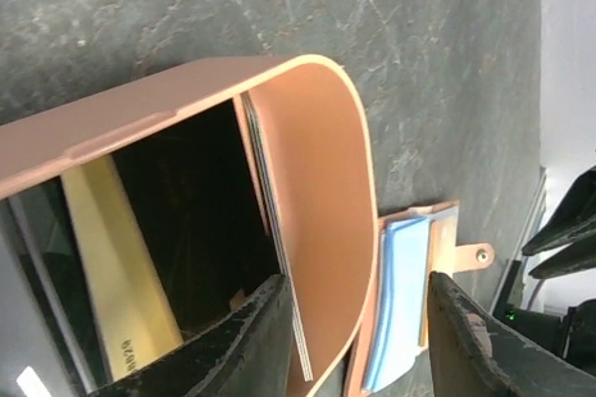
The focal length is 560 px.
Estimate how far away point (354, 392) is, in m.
0.298
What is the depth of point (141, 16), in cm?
15.2
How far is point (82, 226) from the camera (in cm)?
12.6
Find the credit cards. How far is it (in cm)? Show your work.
Position in the image: (119, 287)
Opposite edges: (86, 276), (148, 254)
Apparent span = √((148 - 86)² + (276 - 254)²) = 66 px
Real span ≈ 1.6 cm
Distance from the camera = focal length · real span / apparent span = 560 · 1.6 / 66 = 13.6 cm
